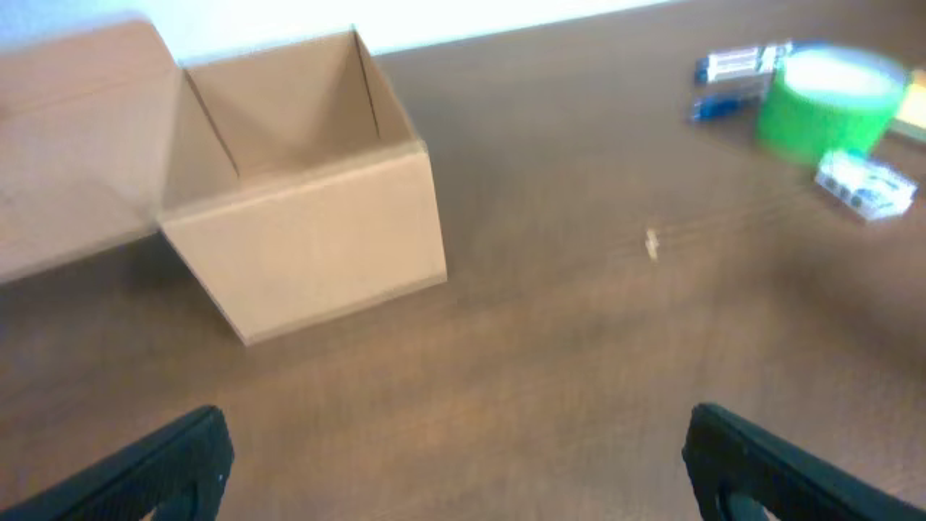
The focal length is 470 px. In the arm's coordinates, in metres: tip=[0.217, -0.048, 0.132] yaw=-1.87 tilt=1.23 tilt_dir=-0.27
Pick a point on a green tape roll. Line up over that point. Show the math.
Green tape roll: pixel (837, 89)
Going straight down, the gripper lands: below the picture
Gap right in the picture ≈ 0.293 m
Gap up in the picture ≈ 0.321 m
Picture right, in the arm's axes = (cos(yaw), sin(yaw)) = (cos(-1.87), sin(-1.87)) = (-0.295, -0.956)
Picture up, in the arm's axes = (-sin(yaw), cos(yaw)) = (0.956, -0.295)
Move = gap right × picture right + gap up × picture up = 0.293 × (-0.295, -0.956) + 0.321 × (0.956, -0.295) = (0.220, -0.375) m
New position = tip + move = (0.217, -0.048) + (0.220, -0.375) = (0.437, -0.423) m
Distance to move = √(0.220² + (-0.375)²) = 0.435 m
Lined up before moving (within 0.02 m)? 0.435 ≥ 0.02, so no
